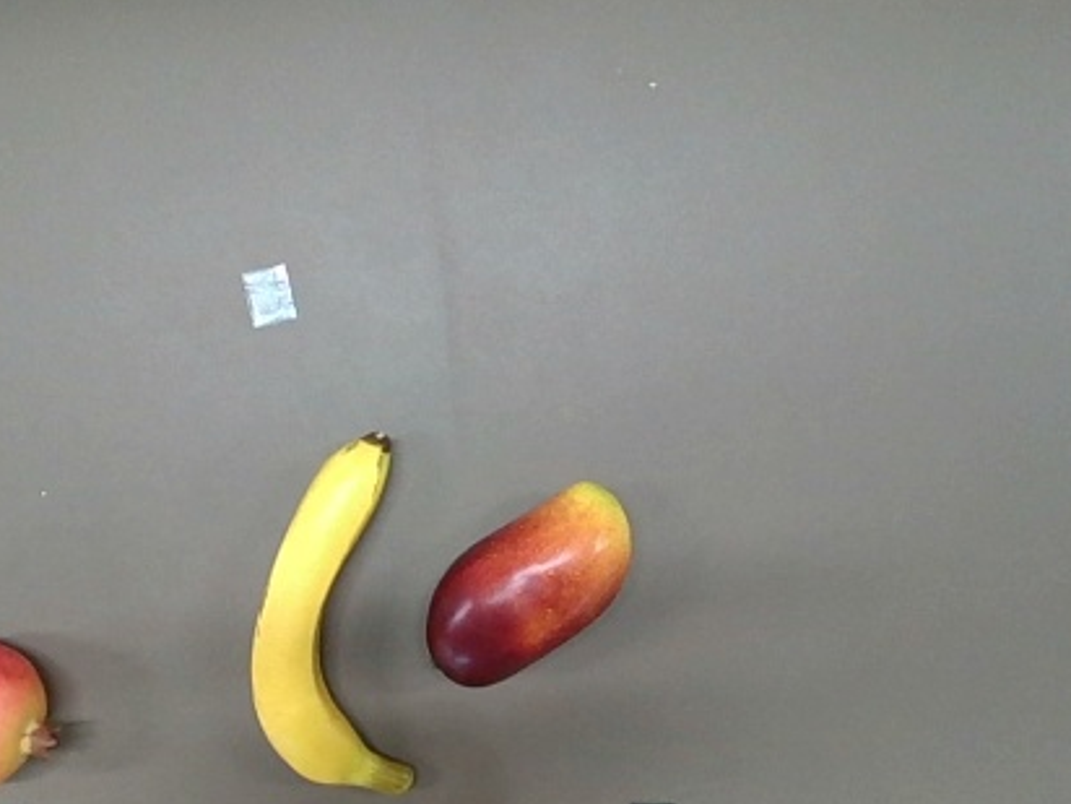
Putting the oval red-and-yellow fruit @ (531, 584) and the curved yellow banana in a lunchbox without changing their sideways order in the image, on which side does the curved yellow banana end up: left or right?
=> left
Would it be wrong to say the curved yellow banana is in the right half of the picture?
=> yes
